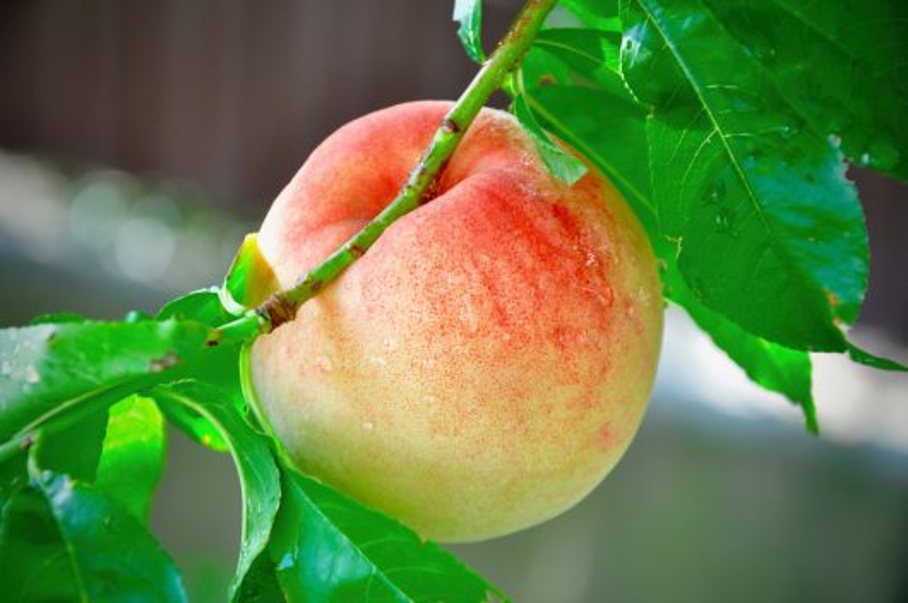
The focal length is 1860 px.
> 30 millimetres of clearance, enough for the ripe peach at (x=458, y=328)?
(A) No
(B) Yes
(A)
